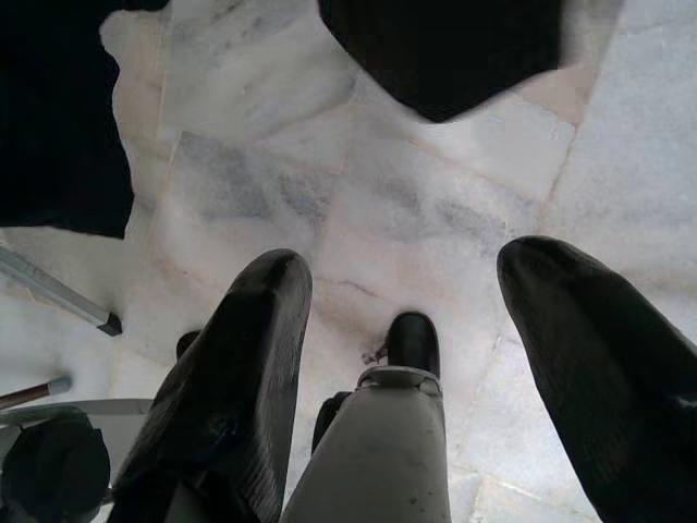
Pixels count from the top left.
(1) Who's farther from the camera here, the point at (368, 189) or the point at (53, 442)?
Solution: The point at (368, 189)
(2) What's the depth to the point at (391, 197)? Give it in millimetres. Roughly is fine.
Solution: About 622 mm
(3) Are the camera and the marble floor seen at (415, 218) more than 900 mm apart?
Solution: No
(4) How far back from the lens is the point at (346, 336)? Give it in millimetres. Roughly is fine.
Solution: About 634 mm
(5) The point at (563, 154) is how far from the camera? Give it in millimetres. Roughly is fine.
Solution: About 592 mm
(6) Tell me the distance from the camera to the point at (473, 326). Give it in millimetres. Roughly is fine.
Solution: About 609 mm
(7) Check whether the distance from the camera to the point at (478, 400) is below 910 mm.
Solution: Yes
